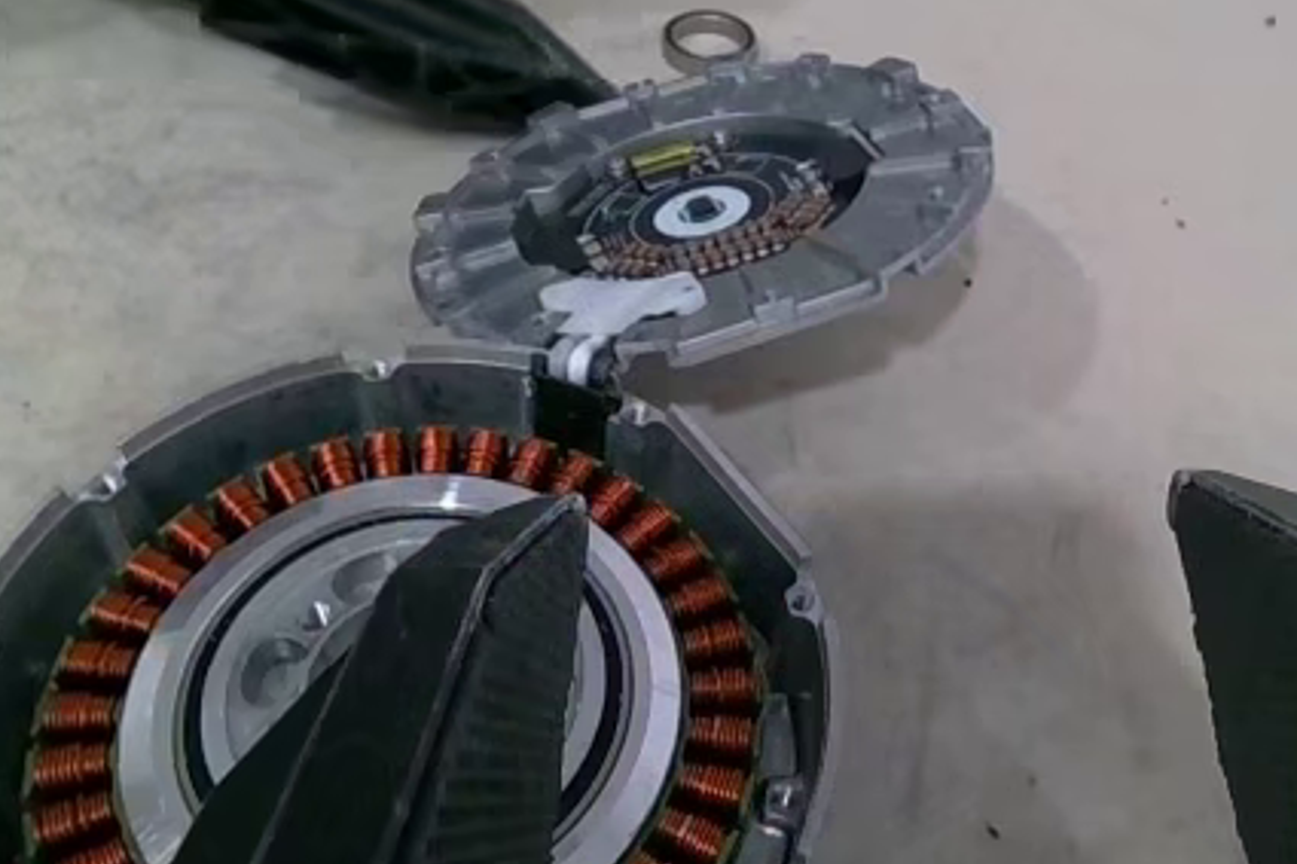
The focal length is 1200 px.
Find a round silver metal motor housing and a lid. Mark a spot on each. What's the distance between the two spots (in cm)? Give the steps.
Round silver metal motor housing: pixel (288, 596), depth ≈ 12.9 cm
Lid: pixel (709, 215), depth ≈ 17.8 cm
Difference across the image ≈ 6.6 cm
Depth difference = 17.8 - 12.9 = 4.9 cm
Distance = √(difference across the image² + depth difference²) = √(6.6² + 4.9²) = 8.2 cm
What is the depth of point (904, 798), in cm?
14.3
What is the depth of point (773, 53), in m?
0.239
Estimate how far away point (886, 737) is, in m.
0.148
